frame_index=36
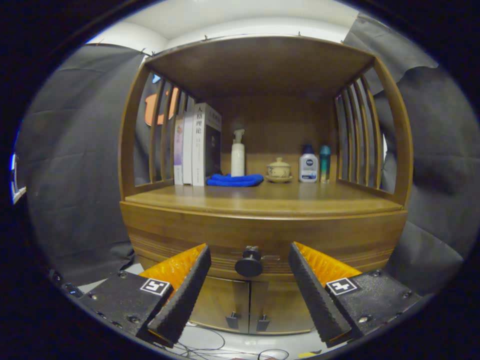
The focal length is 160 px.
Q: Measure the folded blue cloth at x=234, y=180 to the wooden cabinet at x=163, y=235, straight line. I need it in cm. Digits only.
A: 25
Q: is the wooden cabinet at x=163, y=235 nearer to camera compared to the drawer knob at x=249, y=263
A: No
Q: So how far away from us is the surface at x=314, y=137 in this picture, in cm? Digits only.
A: 50
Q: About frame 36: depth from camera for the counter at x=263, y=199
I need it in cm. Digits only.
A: 29
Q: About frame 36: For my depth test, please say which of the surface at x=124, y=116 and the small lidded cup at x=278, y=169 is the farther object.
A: small lidded cup at x=278, y=169
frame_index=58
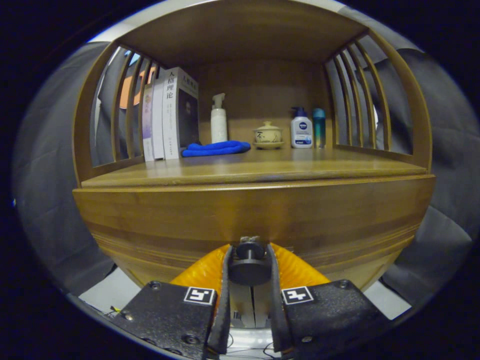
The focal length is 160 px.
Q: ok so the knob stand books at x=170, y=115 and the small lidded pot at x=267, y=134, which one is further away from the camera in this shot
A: small lidded pot
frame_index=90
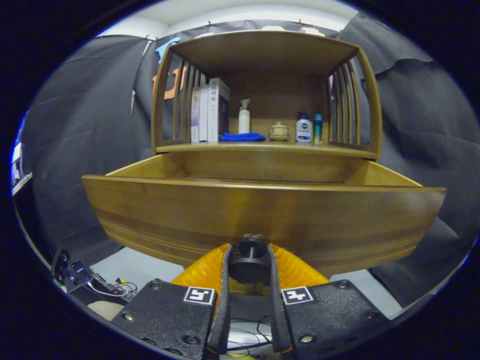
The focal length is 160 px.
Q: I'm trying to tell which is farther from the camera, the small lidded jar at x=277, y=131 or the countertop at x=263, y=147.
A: small lidded jar
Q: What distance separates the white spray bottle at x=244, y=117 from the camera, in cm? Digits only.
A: 58
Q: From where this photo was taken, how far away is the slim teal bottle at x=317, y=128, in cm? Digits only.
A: 57
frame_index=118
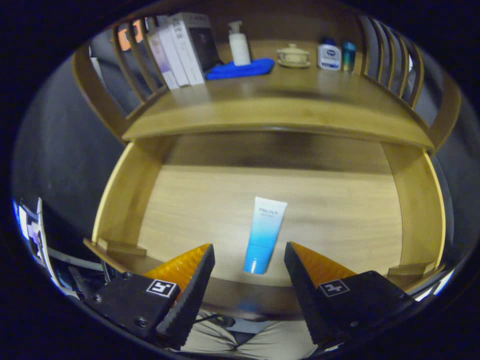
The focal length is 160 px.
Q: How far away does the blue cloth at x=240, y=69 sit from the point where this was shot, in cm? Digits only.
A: 27
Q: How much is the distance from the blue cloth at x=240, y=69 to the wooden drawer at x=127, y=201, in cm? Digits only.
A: 37
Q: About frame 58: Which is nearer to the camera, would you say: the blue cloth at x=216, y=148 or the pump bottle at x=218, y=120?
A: blue cloth
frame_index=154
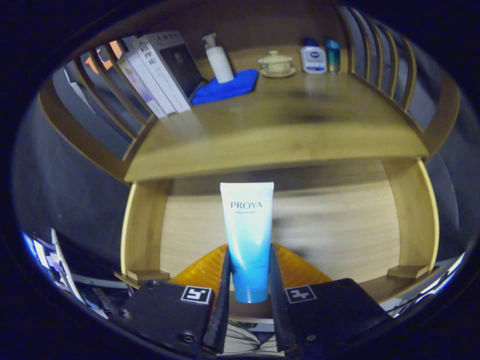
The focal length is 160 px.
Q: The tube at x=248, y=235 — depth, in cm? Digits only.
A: 11
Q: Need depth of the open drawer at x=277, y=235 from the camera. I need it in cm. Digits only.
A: 24
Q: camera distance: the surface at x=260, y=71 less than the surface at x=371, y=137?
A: No
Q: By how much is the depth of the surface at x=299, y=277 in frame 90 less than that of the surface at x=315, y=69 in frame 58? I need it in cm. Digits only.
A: 29
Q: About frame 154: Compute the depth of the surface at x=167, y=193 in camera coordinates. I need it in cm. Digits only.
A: 34
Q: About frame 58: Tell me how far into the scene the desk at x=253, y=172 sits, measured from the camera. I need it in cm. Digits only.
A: 14
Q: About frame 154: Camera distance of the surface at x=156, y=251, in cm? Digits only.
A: 27
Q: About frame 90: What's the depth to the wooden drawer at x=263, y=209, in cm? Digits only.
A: 13
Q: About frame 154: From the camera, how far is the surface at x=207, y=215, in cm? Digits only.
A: 29
